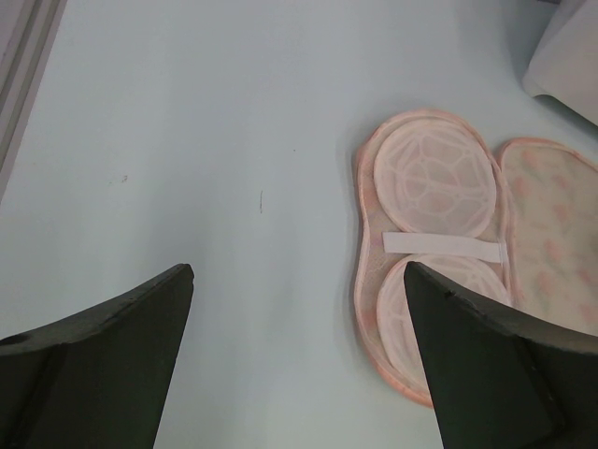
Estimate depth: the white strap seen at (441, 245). The white strap seen at (441, 245) sits about 15.1 inches away.
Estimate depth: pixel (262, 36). Pixel (262, 36) sits about 17.5 inches away.
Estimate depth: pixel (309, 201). Pixel (309, 201) sits about 15.1 inches away.
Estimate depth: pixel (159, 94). Pixel (159, 94) sits about 15.4 inches away.
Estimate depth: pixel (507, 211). Pixel (507, 211) sits about 16.3 inches away.
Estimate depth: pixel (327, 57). Pixel (327, 57) sits about 17.8 inches away.
